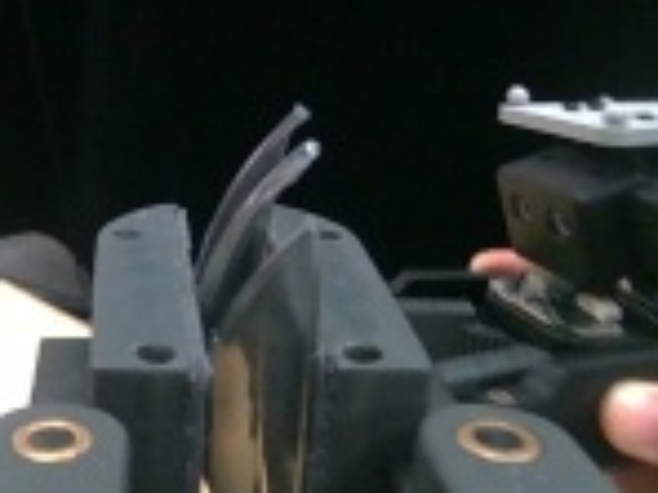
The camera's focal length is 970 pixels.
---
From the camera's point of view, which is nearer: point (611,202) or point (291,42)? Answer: point (611,202)
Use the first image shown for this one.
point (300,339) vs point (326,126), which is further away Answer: point (326,126)
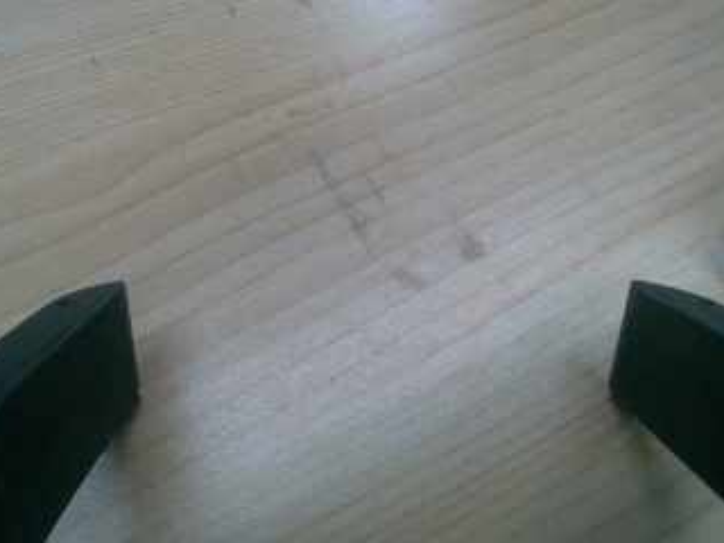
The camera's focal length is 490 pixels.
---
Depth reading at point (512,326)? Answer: 4.5 in
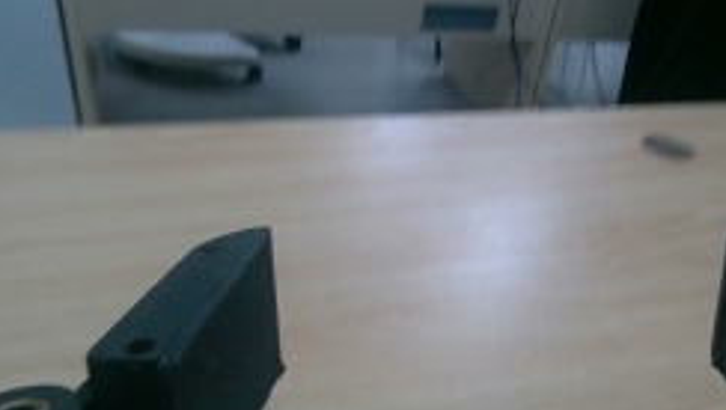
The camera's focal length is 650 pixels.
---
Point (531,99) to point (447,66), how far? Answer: 20.8 in
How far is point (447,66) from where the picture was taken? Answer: 90.5 in
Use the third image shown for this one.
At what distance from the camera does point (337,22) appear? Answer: 61.5 in
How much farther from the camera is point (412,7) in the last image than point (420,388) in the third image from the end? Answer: 59.5 in
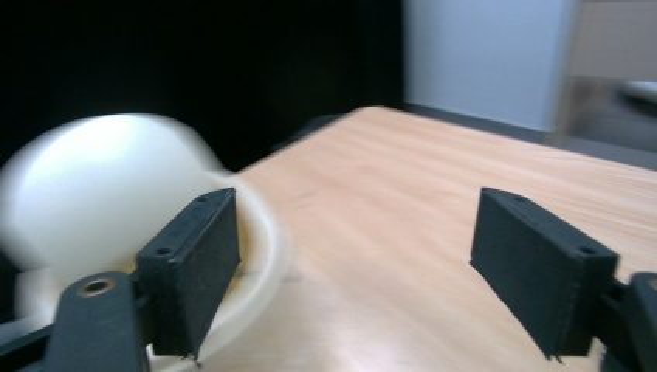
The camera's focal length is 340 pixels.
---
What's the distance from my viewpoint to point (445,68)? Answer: 64.5 in
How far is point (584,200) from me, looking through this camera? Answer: 14.5 in
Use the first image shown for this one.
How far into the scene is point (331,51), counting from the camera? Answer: 53.6 in
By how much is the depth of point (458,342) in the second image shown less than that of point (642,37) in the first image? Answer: 41.5 in
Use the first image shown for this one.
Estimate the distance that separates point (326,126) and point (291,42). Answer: 5.1 in
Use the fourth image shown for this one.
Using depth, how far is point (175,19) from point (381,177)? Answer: 42.1 in
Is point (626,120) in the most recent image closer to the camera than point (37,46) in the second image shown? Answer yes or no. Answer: no
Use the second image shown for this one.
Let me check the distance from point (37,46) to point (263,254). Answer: 3.8 in
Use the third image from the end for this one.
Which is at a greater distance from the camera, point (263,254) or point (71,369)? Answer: point (263,254)
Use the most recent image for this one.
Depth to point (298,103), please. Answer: 61.5 in
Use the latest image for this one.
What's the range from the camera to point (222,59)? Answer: 51.1 in
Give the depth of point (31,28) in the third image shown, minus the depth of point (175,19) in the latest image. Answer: 7.8 in
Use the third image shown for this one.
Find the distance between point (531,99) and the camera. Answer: 72.4 in
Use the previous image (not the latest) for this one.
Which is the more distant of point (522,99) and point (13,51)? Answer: point (522,99)
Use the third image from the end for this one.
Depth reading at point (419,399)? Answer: 4.1 in
